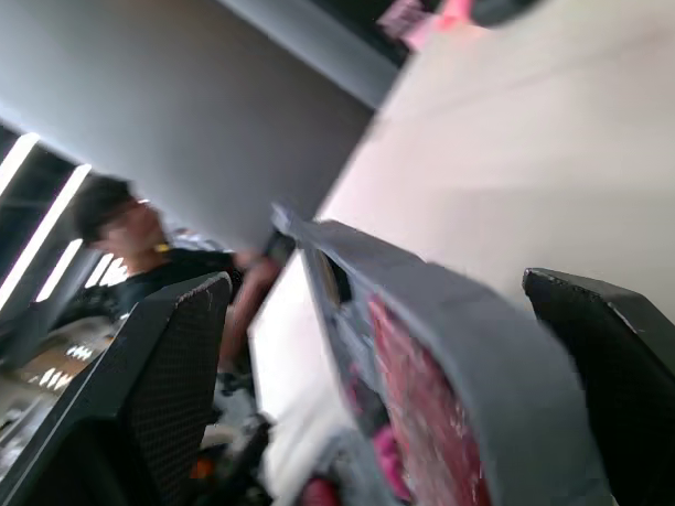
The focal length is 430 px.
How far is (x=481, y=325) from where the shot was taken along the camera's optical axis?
66mm

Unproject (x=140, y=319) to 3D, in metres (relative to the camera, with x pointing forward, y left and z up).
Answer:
(0.070, 0.032, -0.011)

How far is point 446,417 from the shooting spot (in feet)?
0.225

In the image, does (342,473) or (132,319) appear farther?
(342,473)

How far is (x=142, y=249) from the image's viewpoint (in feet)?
3.659

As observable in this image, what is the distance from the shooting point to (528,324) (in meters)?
0.067

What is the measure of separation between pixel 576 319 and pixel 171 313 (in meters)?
0.071

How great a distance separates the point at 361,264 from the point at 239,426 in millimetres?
201

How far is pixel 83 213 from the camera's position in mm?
1046

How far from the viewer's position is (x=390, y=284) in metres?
0.085

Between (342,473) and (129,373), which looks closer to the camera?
(129,373)

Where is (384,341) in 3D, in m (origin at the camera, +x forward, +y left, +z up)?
(0.092, -0.010, -0.019)

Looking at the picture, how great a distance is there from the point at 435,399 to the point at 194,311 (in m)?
0.045

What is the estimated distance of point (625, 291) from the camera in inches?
2.87

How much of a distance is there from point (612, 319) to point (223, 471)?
238 mm

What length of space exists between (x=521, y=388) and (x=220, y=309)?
0.062 m

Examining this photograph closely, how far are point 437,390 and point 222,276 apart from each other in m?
0.056

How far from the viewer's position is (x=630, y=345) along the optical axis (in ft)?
0.211

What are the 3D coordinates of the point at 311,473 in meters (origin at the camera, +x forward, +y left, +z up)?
(0.319, 0.019, -0.163)

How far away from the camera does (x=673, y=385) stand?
0.191 ft

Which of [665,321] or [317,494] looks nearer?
[665,321]
